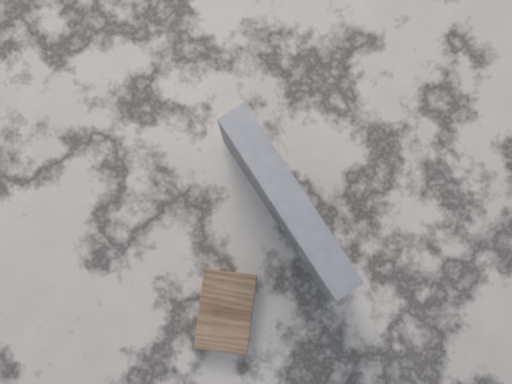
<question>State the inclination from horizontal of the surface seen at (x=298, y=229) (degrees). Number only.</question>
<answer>1</answer>
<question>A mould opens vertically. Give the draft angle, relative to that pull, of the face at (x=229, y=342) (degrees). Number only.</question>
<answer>90</answer>
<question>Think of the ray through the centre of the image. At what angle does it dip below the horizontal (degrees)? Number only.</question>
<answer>86</answer>
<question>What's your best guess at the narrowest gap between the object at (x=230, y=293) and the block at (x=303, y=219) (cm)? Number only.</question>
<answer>3.2</answer>
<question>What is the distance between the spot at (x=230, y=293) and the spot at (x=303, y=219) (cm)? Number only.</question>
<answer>11.4</answer>
